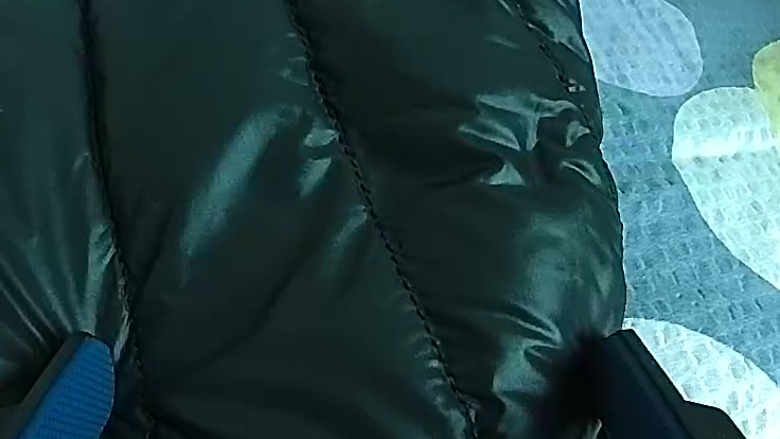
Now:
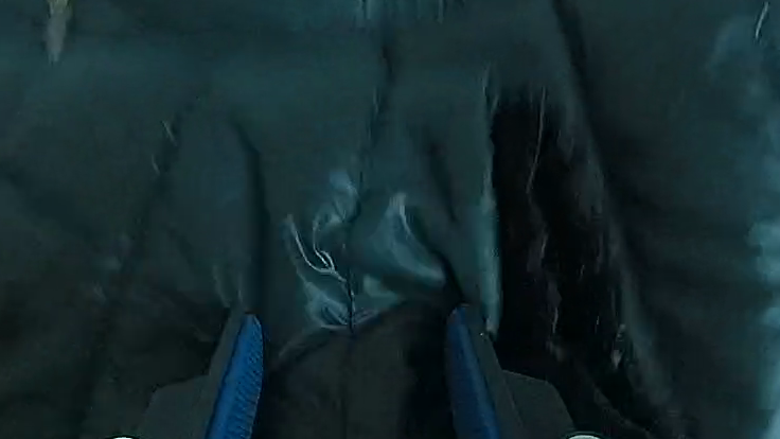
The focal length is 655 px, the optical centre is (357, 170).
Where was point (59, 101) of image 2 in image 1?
out of view
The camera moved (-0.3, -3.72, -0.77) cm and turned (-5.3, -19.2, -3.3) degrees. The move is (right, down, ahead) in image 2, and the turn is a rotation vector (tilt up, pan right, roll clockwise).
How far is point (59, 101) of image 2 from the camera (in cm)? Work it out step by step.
Match in image 1: out of view, so can't triangulate
Depth ≈ 17.1 cm
